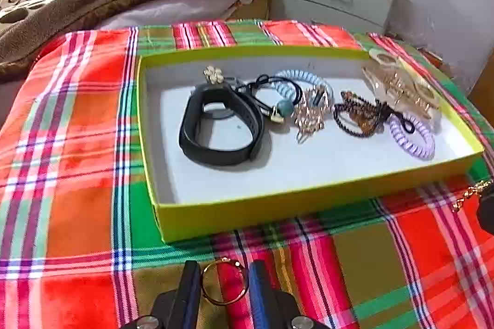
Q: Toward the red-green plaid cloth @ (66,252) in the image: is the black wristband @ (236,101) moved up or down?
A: down
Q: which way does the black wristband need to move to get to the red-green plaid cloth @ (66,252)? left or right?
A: left
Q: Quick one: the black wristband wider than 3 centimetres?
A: yes
